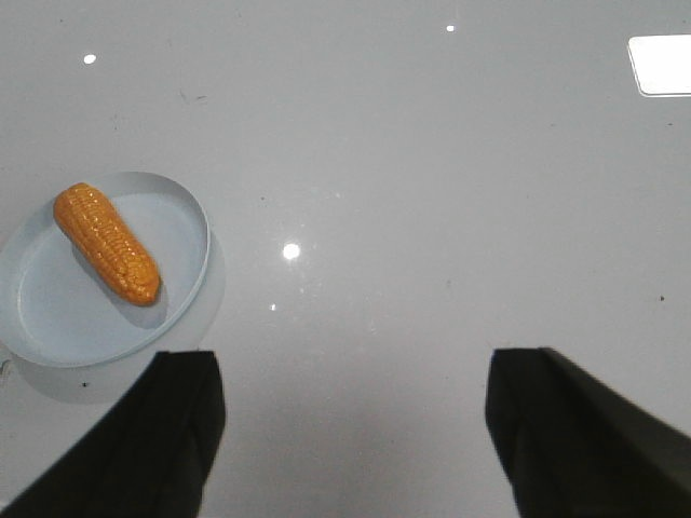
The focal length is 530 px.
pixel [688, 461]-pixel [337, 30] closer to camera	Pixel [688, 461].
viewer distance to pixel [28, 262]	18.3 inches.
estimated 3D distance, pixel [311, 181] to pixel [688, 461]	16.7 inches.
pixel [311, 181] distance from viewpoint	19.0 inches.
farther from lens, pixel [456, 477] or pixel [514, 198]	Pixel [514, 198].
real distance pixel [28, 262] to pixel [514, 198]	16.5 inches.
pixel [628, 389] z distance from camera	14.1 inches.
